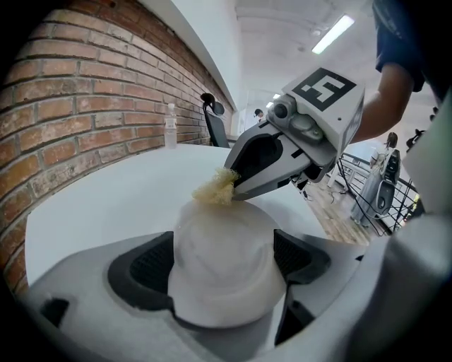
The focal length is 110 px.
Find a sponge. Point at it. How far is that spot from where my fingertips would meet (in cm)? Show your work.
Where the fingertips would meet: at (232, 229), depth ≈ 11.0 cm
Sponge: at (214, 189), depth ≈ 12.9 cm
Forward = object depth − fingertip depth = 12.9 − 11.0 = 1.9 cm
Right of the fingertips ≈ -2.1 cm
Down from the fingertips ≈ -4.2 cm
Distance = √(forward² + right² + down²) = √(1.9² + (-2.1)² + (-4.2)²) = 5.1 cm
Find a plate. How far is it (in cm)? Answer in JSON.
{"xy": [222, 264], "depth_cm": 9.0}
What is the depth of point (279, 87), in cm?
215.6
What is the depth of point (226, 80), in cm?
100.5
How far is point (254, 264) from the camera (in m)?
0.091
